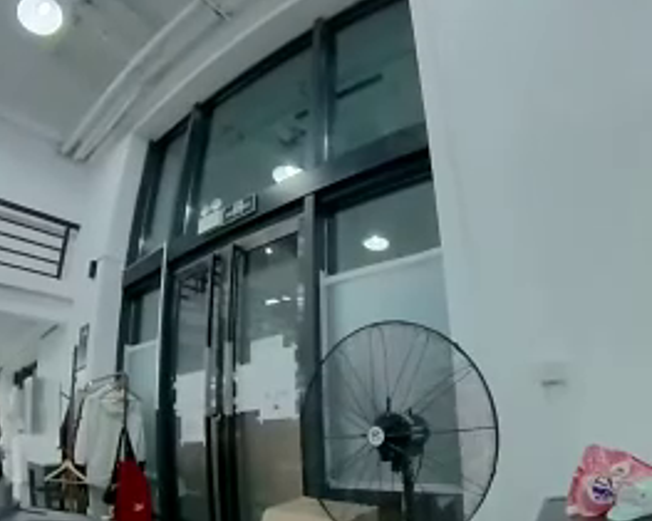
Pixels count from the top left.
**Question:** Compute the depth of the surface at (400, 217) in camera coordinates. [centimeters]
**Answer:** Roughly 232.9cm from the viewpoint.

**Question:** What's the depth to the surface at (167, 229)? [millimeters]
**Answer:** It's 3920mm away.

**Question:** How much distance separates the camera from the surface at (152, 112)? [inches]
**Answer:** About 180.2in.

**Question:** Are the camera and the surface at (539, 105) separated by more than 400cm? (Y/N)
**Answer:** N

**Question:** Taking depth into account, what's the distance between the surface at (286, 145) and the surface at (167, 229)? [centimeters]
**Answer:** It comes to 157.8cm.

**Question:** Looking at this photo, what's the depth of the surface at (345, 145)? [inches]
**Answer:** The surface at (345, 145) sits about 113.8in away.

